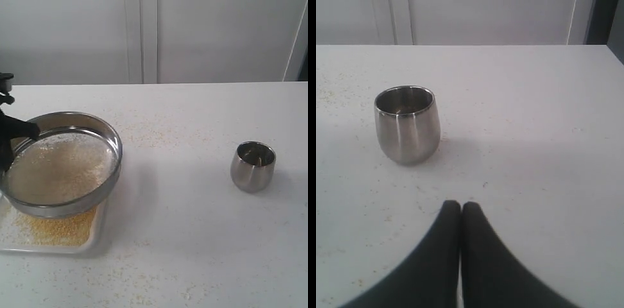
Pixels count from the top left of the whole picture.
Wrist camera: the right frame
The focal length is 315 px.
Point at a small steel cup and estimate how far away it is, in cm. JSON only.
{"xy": [407, 124], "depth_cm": 35.0}
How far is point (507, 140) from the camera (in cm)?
42.7
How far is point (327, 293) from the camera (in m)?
0.267
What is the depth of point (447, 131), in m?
0.448
